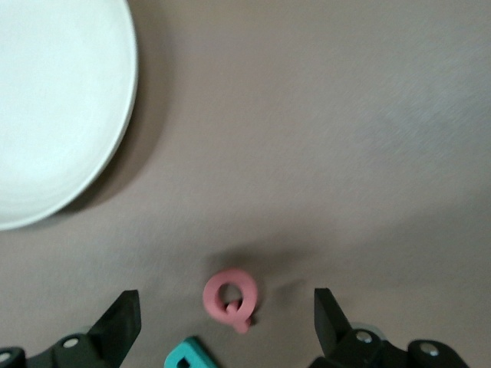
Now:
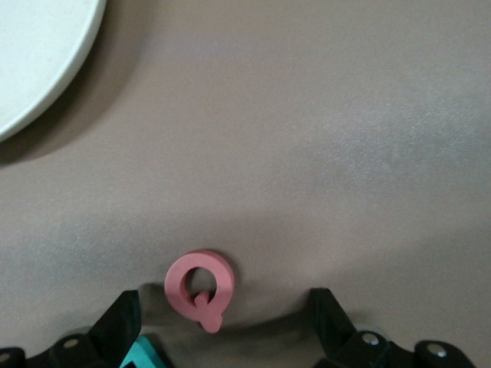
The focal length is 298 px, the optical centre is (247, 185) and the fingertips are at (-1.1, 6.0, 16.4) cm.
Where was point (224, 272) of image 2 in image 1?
[250, 284]
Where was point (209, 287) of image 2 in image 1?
[238, 297]
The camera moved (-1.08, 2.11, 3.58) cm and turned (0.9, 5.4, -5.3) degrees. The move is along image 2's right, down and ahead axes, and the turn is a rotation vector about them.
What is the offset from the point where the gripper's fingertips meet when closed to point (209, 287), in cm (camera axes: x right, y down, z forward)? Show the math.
In image 1: (238, 297)
Lens distortion: small
With the camera's turn undone = (238, 297) rotated by (-0.9, -5.4, 5.3) degrees = (199, 301)
Shift in y = 301 - 287 = 14 px
Pixels from centre = 301 - 185 = 116 px
Depth = (focal length * move down - pixels from centre * move ahead) / shift = (298 * 2.11 - 116 * 3.58) / 14 = (628.78 - 415.28) / 14 = 213.5 / 14 = 15.2 cm
Right of the camera = (x - centre x) * depth / focal length = (209 - 247) * 15.2 / 298 = -1.9 cm
Down from the camera = (y - centre y) * depth / focal length = (287 - 185) * 15.2 / 298 = 5.2 cm
From the fingertips = (right, down, depth) - fingertips = (-1.9, 5.2, 15.2) - (-1.1, 6.0, 16.4) = (-0.8, -0.8, -1.2) cm
Between the fingers? yes
